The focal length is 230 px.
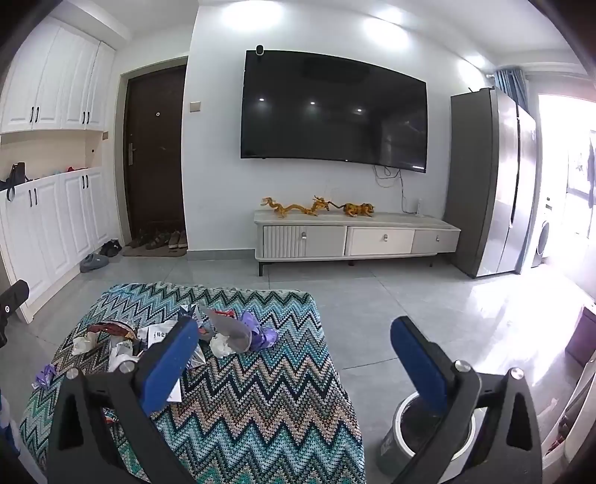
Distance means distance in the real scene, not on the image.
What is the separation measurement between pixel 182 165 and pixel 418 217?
2.024m

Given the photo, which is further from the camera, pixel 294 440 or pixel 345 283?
pixel 345 283

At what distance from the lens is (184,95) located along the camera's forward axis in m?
1.308

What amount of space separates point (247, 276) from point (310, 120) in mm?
1210

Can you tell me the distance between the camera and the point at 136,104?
5.498ft

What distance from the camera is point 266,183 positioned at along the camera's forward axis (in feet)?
5.329

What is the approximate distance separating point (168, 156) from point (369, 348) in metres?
2.422

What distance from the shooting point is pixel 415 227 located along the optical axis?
1.635 m

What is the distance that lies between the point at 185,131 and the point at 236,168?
1.701ft

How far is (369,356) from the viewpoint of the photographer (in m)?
0.924

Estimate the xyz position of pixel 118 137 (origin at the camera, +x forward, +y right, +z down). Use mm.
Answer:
(1673, -1897, -1220)

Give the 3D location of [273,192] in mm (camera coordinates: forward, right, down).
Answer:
(1655, -162, -434)

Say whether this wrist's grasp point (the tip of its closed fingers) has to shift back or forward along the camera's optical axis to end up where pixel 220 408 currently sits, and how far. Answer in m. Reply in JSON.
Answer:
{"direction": "forward", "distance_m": 0.136}

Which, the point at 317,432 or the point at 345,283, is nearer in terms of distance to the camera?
the point at 317,432

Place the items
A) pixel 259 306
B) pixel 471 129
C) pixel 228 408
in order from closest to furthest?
pixel 228 408, pixel 259 306, pixel 471 129

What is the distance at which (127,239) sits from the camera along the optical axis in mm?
2114

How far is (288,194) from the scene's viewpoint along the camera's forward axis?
5.501 feet

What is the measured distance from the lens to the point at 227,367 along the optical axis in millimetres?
345

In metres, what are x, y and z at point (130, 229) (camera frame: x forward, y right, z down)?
(2.157, -1.921, -0.253)

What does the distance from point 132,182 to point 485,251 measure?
3575mm

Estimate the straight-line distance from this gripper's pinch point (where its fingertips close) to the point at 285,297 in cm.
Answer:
43.1

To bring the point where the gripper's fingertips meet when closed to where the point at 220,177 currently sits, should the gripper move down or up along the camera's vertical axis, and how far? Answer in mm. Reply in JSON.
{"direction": "up", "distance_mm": 579}

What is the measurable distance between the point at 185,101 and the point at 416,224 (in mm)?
2065

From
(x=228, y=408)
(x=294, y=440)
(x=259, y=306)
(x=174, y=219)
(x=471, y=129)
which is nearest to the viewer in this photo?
(x=294, y=440)

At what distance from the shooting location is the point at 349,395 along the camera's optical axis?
733 millimetres

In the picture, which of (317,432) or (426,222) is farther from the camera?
(426,222)

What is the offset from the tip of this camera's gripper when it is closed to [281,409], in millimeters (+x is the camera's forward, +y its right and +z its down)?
(146, -22, 196)
